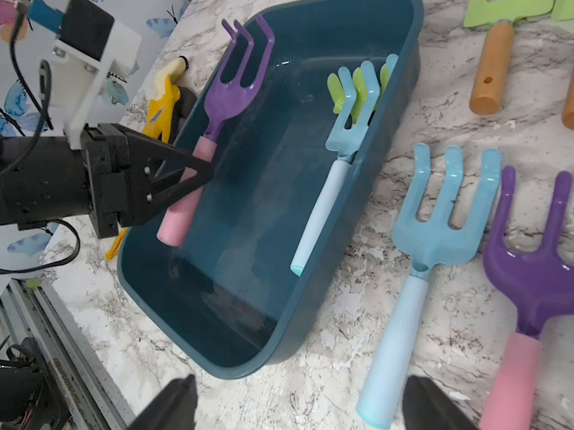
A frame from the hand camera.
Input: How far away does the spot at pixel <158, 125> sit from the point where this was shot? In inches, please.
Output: 20.1 in
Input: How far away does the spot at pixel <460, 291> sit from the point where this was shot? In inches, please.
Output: 9.1 in
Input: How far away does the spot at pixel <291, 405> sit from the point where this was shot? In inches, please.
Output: 10.4 in
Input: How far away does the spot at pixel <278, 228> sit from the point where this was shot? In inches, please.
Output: 13.3 in
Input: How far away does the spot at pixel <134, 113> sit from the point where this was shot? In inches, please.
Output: 25.2 in
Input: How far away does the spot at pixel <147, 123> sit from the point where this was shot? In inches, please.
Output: 22.1 in
